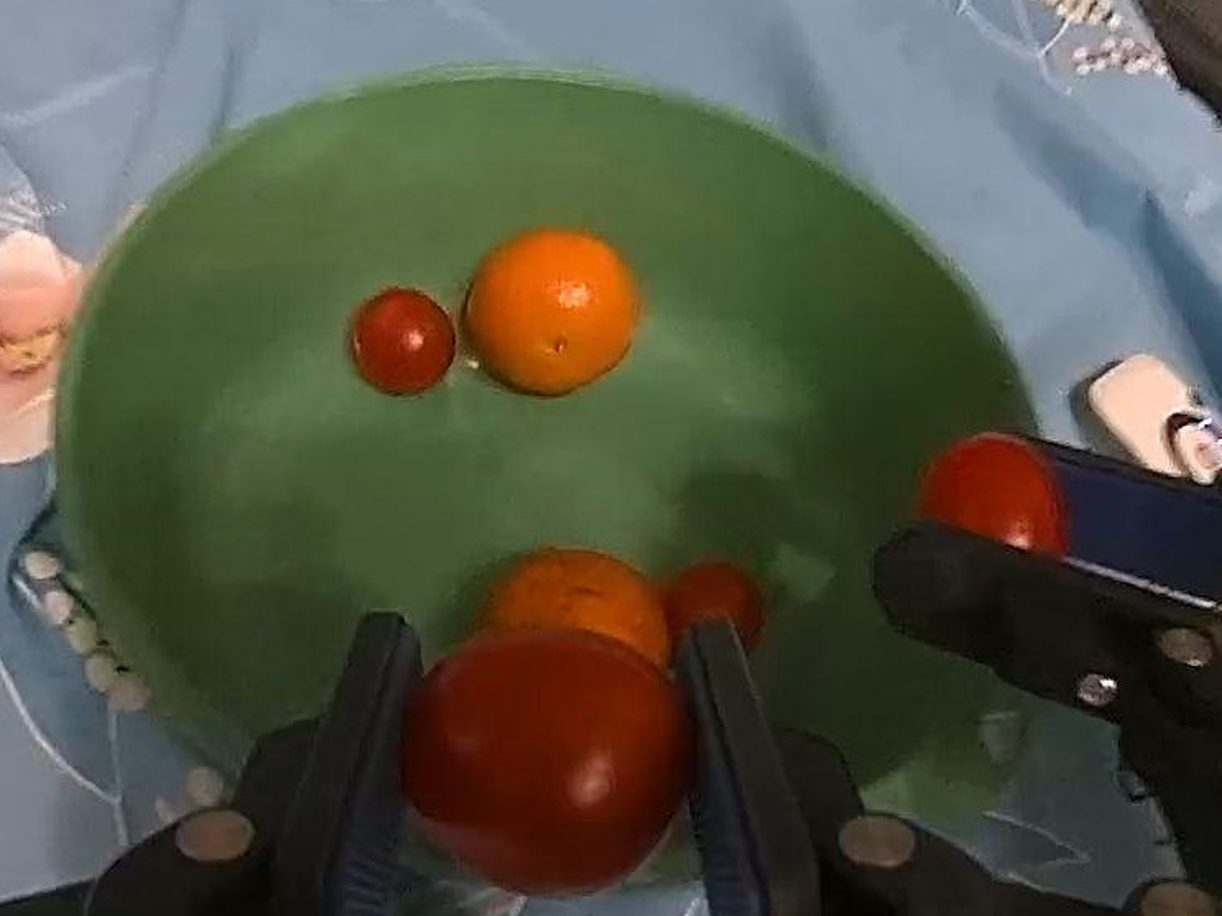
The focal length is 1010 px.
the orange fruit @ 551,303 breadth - 0.047 metres.
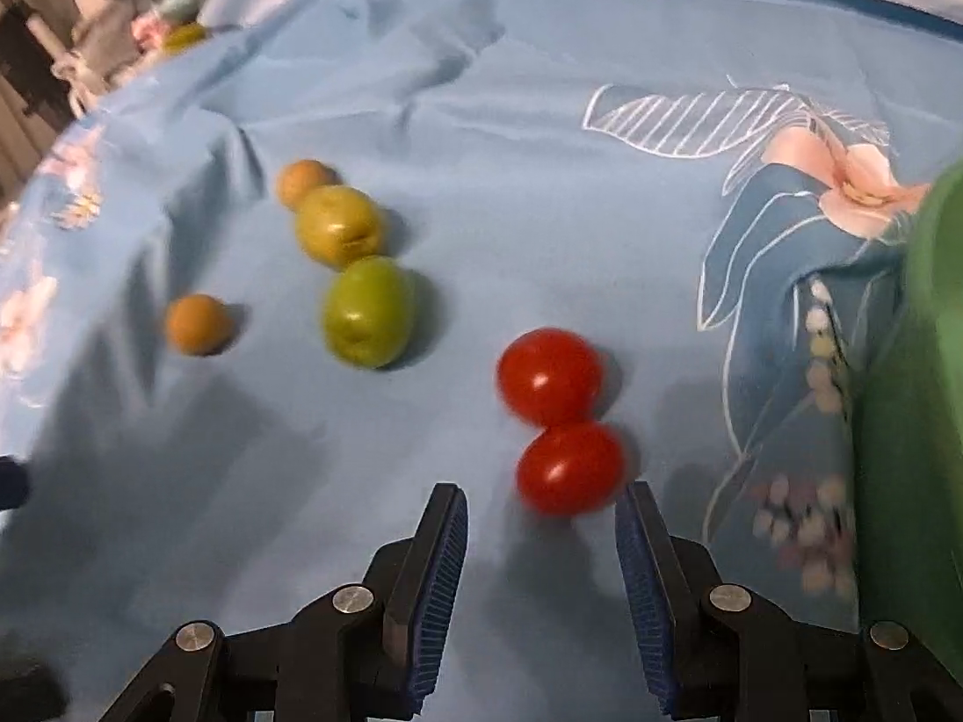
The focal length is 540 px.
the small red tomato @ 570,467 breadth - 0.029 metres.
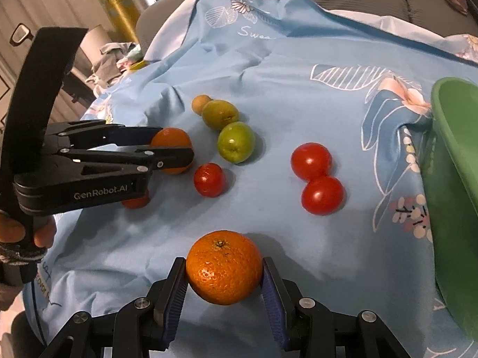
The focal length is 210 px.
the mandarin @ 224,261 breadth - 0.038 metres.
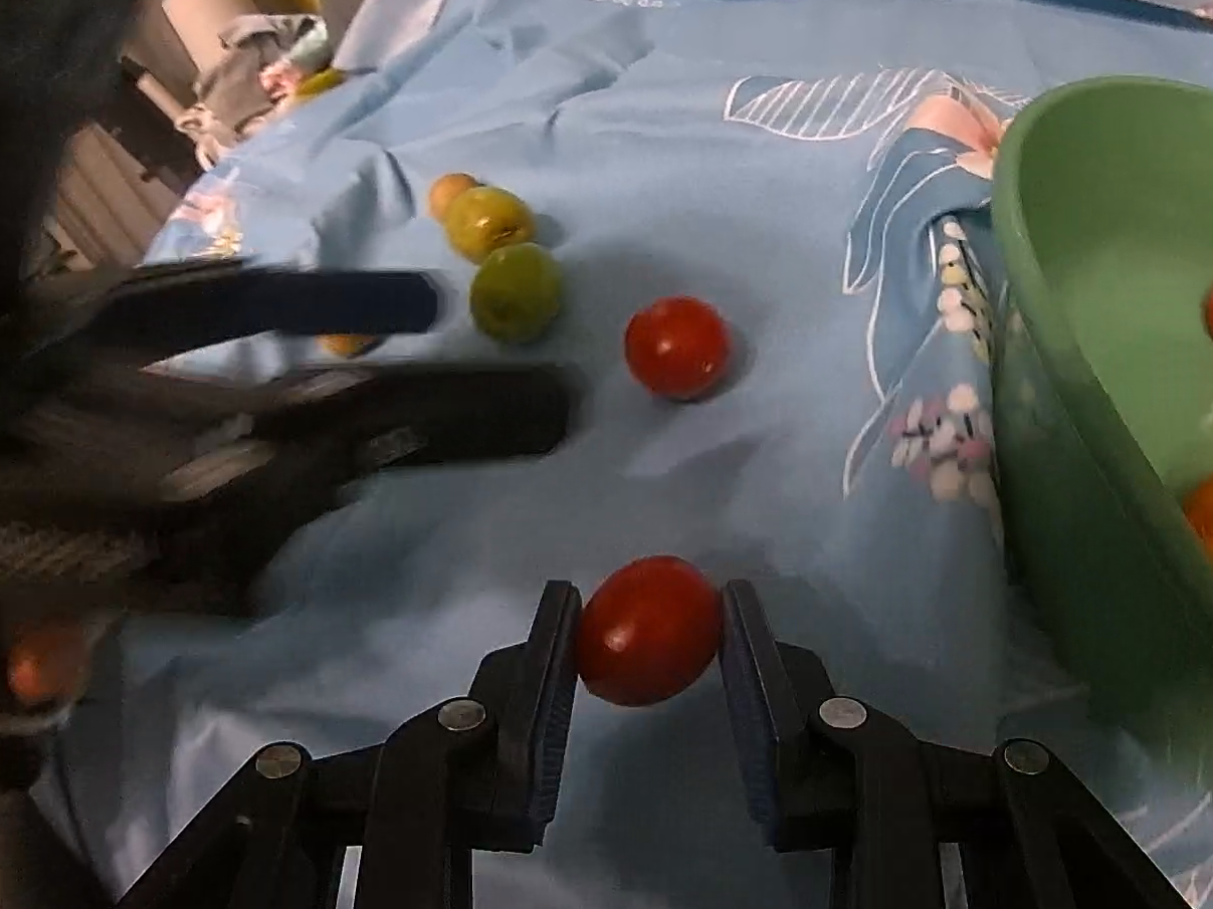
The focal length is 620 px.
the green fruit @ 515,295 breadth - 0.032 metres.
